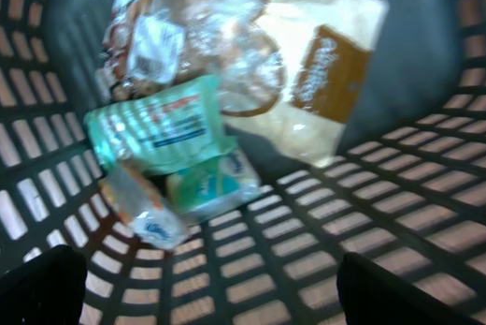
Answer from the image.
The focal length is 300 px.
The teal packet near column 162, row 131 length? roughly 11.6 cm
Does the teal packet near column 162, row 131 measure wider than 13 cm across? nope
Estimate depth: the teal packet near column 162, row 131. roughly 26.0 cm
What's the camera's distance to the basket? roughly 18.9 cm
